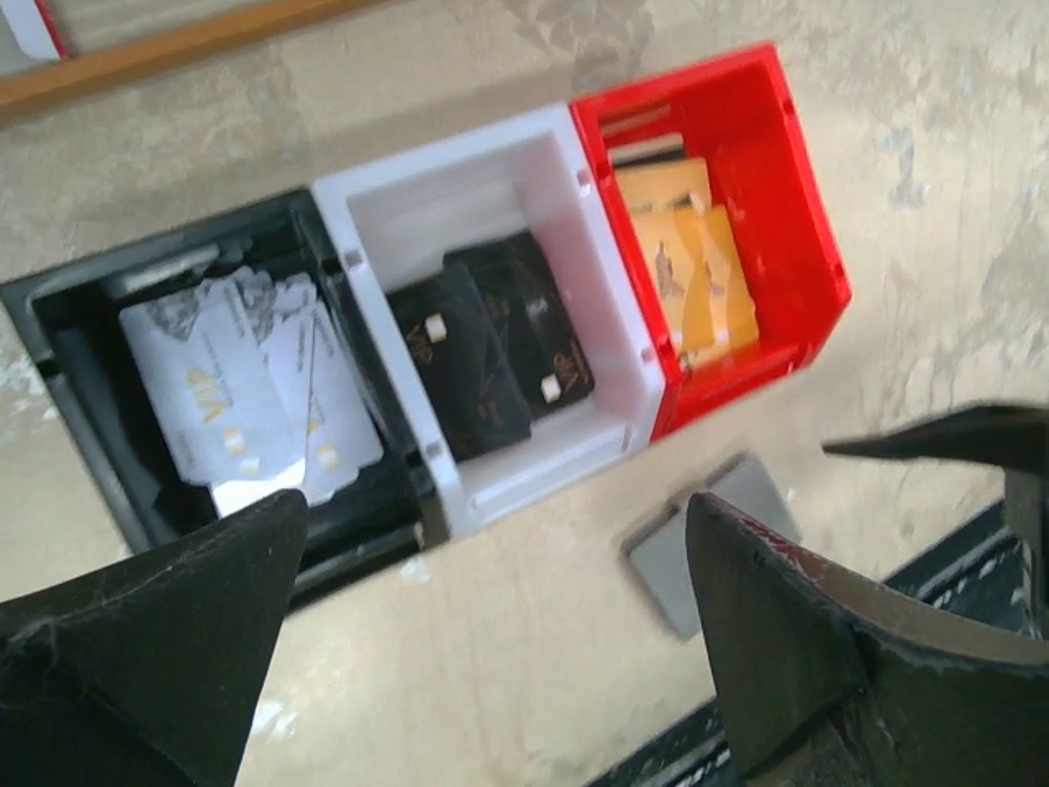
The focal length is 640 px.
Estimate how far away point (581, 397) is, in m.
0.368
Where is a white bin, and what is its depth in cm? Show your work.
Pixel: (500, 179)
Opposite edges: (437, 143), (573, 482)
Size in pixels = √((573 − 437)² + (482 − 143)²) = 365 px
Actual size ≈ 18.4 cm
Depth = focal length × actual size ÷ size in pixels = 640 × 18.4 ÷ 365 = 32.3 cm
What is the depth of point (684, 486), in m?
0.409
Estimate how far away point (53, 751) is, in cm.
6.9
